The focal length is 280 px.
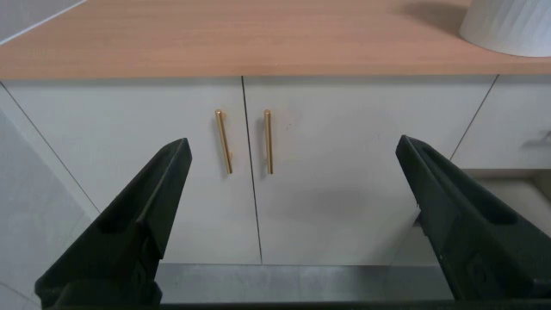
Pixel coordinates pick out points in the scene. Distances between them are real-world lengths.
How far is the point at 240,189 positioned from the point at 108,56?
357mm

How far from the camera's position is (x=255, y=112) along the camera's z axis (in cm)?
48.7

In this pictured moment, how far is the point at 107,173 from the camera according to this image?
1.963 feet

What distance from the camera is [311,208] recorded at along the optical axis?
0.692 meters

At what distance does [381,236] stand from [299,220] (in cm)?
25.2

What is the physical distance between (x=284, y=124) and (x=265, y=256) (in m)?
0.516

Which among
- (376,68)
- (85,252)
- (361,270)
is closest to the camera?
(85,252)

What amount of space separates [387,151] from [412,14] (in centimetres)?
34.0

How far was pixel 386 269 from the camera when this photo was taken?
1000mm

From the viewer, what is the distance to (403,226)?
75.2cm

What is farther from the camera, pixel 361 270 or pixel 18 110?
pixel 361 270

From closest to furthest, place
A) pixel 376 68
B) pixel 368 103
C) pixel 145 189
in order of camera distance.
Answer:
pixel 145 189, pixel 376 68, pixel 368 103

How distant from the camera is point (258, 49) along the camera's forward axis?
45.7cm

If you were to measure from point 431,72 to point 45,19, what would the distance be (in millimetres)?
764

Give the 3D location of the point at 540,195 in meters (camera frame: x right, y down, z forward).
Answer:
(0.716, 0.102, 0.751)

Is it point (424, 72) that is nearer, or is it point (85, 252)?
point (85, 252)

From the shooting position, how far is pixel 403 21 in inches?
23.26

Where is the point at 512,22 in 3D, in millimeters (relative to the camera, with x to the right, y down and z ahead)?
(353, -201, 413)

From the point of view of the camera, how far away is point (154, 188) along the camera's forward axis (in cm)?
9.6

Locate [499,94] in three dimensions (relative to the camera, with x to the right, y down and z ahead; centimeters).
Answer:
(37.7, -10.7, 46.6)

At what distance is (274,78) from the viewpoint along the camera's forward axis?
440 mm

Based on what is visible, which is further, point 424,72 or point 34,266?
point 34,266

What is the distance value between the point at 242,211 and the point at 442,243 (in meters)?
0.628
